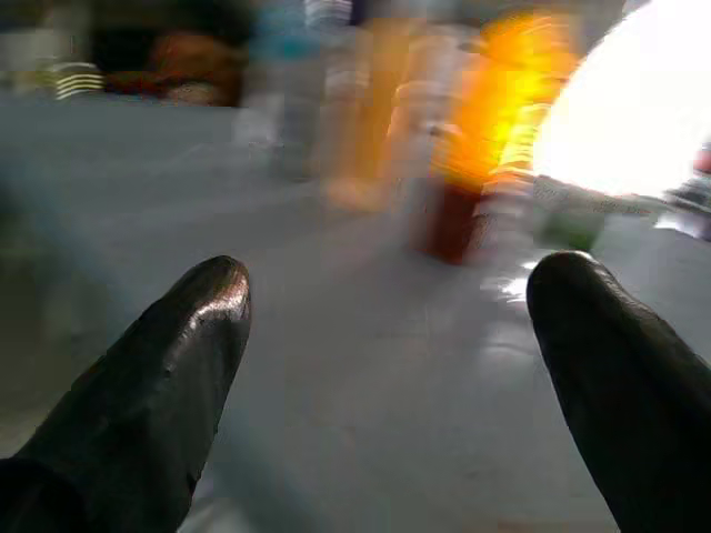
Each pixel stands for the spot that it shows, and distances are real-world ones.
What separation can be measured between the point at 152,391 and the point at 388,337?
6.95 inches

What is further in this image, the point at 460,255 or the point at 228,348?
the point at 460,255

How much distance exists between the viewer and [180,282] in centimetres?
8.5

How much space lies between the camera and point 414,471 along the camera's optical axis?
0.15 meters

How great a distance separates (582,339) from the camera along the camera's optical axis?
0.263 feet

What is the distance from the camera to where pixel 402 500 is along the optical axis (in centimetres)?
14.2

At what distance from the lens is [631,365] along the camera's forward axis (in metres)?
0.07

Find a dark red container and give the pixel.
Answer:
[452,223]

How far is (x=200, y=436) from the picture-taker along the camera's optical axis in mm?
73

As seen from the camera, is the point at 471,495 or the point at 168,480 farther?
the point at 471,495

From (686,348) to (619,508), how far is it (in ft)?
0.09

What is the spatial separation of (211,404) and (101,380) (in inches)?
0.80

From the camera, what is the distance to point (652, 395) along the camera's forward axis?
63 millimetres

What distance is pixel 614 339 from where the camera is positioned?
0.238 feet

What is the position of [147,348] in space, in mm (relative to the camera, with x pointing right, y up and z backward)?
(-30, -12, -65)

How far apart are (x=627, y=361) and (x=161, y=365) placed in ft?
0.23

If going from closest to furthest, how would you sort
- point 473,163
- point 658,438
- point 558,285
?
point 658,438 < point 558,285 < point 473,163

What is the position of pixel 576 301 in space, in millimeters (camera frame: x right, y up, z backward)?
(41, -7, -83)
